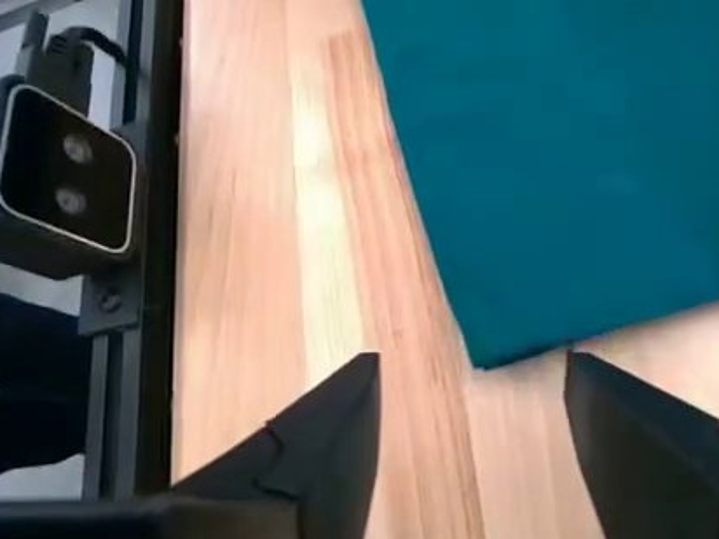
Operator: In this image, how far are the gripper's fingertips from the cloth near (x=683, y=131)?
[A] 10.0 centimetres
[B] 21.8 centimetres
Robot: A
